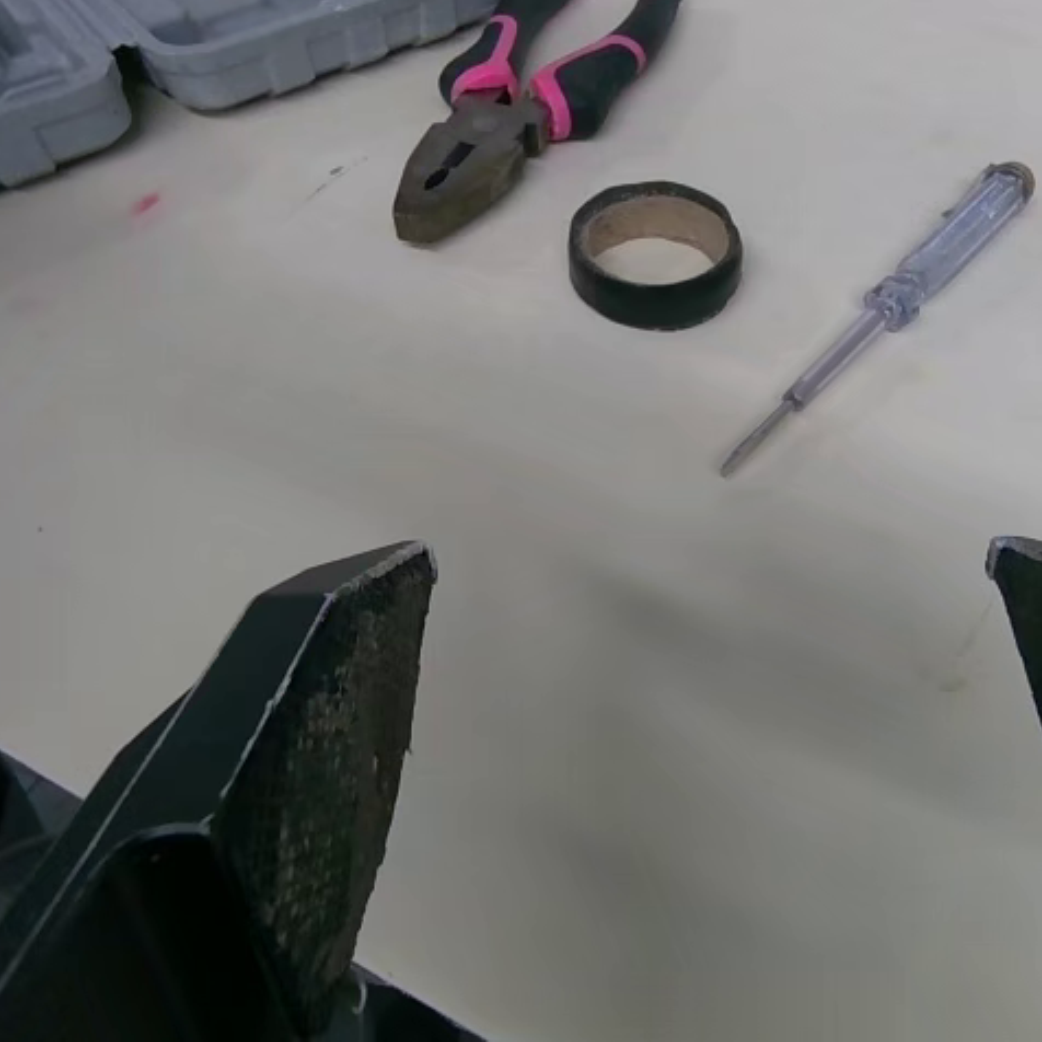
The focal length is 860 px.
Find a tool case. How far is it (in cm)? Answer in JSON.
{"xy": [25, 68], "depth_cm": 24.4}
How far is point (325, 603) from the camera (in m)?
0.071
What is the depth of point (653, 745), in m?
0.139
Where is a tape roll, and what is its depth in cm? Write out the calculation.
Position in the image: (670, 211)
Opposite edges: (570, 256), (743, 256)
Apparent span = 743 - 570 = 173 px
True span ~ 4.1 cm
Depth = focal length * true span / apparent span = 860 * 4.1 / 173 = 20.4 cm
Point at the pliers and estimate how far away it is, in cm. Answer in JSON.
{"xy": [467, 160], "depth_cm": 22.2}
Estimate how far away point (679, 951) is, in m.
0.118
